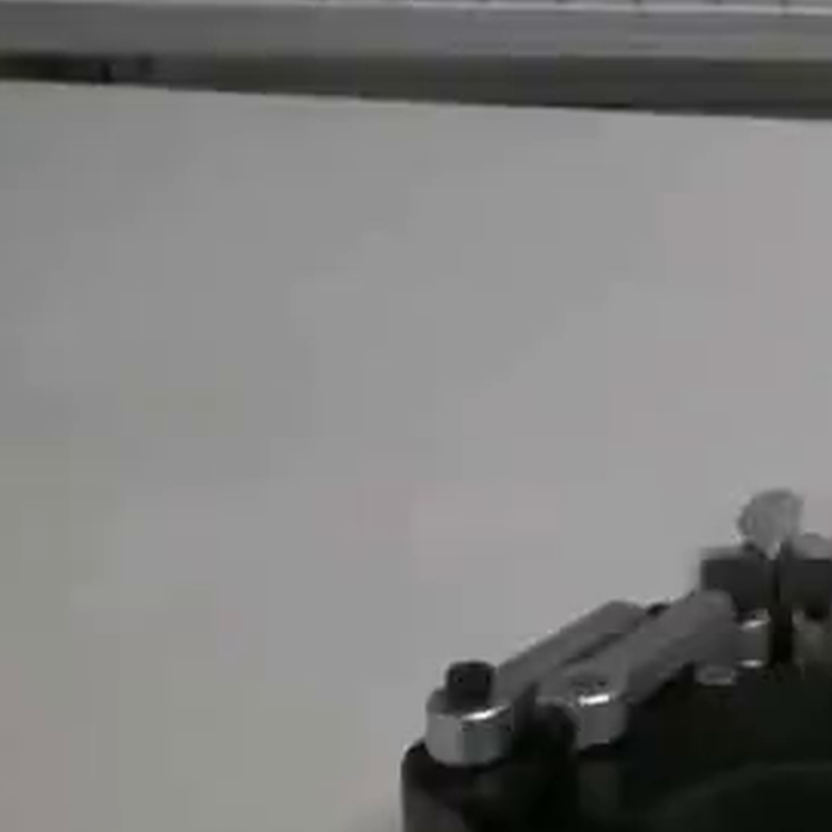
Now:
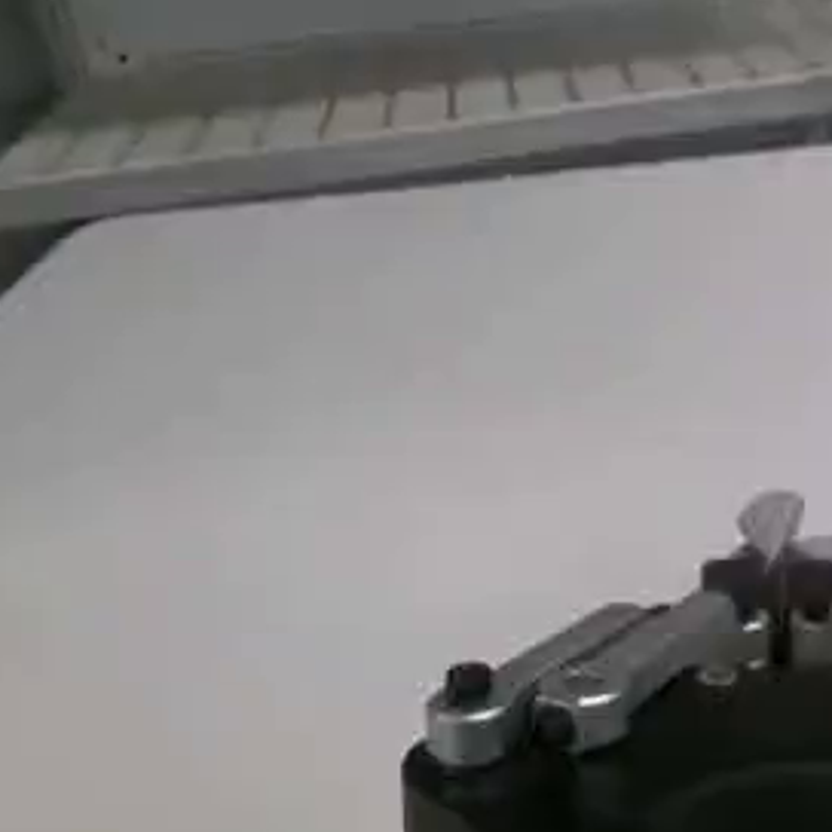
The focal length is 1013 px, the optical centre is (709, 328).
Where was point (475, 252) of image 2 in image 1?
[477, 225]
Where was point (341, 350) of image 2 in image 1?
[239, 378]
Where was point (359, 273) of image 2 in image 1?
[301, 234]
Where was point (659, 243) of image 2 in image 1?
[746, 254]
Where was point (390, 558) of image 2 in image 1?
out of view
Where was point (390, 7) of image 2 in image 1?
out of view
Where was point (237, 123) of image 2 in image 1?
out of view
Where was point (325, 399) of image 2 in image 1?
[189, 478]
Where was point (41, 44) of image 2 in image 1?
out of view
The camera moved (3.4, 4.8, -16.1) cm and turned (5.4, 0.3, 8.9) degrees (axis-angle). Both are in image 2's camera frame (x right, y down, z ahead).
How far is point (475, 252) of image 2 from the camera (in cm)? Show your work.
Match in image 1: (477, 225)
Lens distortion: small
With the camera's turn undone = (477, 225) rotated by (-5.4, -0.3, -8.9) degrees = (467, 358)
Parallax in y = 358 - 252 = 106 px
Pixels from centre = 358 - 328 = 30 px
Depth = (focal length · move down - pixels from centre · move ahead) / parallax = (1013 · 4.8 - 30 · (-16.1)) / 106 = (4862.4 - (-483)) / 106 = 5345.4 / 106 = 50.4 cm
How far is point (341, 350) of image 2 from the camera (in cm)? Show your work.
Match in image 1: (239, 378)
Lens distortion: small
With the camera's turn undone = (239, 378) rotated by (-5.4, -0.3, -8.9) degrees = (248, 548)
Parallax in y = 548 - 350 = 198 px
Pixels from centre = 548 - 328 = 220 px
Depth = (focal length · move down - pixels from centre · move ahead) / parallax = (1013 · 4.8 - 220 · (-16.1)) / 198 = (4862.4 - (-3542)) / 198 = 8404.4 / 198 = 42.4 cm
